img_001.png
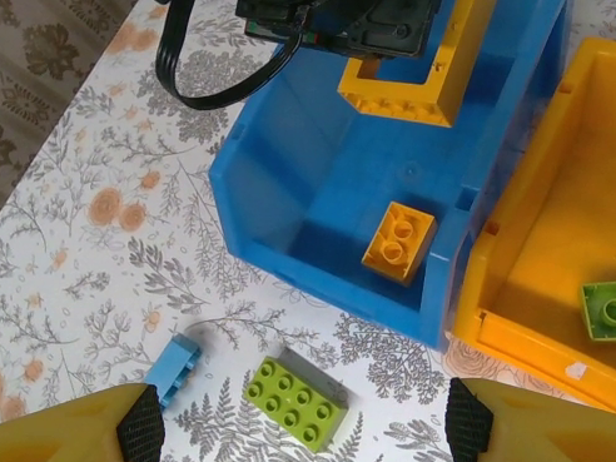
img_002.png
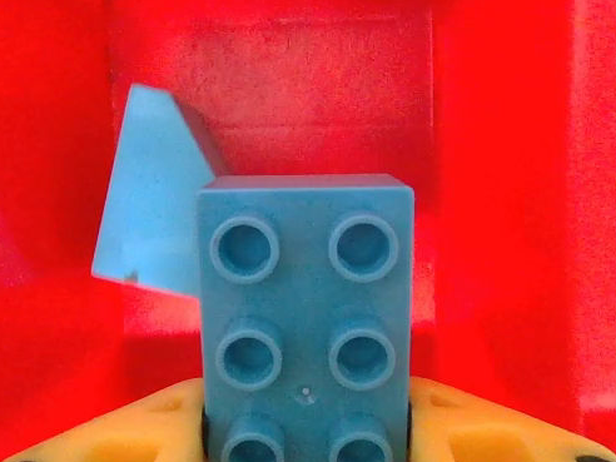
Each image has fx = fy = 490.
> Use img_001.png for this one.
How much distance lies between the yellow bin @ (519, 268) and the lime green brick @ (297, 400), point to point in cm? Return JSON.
{"estimate_cm": 16.6}
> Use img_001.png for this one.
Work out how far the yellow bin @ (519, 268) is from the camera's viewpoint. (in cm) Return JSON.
{"estimate_cm": 31.3}
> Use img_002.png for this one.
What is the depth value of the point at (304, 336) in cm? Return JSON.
{"estimate_cm": 7.2}
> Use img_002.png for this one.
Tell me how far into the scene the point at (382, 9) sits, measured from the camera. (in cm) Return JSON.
{"estimate_cm": 14.2}
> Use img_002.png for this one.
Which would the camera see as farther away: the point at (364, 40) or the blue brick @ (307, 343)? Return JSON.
{"estimate": "point at (364, 40)"}
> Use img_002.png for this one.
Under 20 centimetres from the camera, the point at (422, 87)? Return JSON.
{"estimate": true}
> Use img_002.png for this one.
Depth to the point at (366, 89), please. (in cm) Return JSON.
{"estimate_cm": 14.5}
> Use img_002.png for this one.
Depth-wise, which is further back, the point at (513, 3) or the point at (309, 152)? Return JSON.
{"estimate": "point at (309, 152)"}
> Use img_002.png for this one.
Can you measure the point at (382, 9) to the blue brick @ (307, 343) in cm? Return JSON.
{"estimate_cm": 11.0}
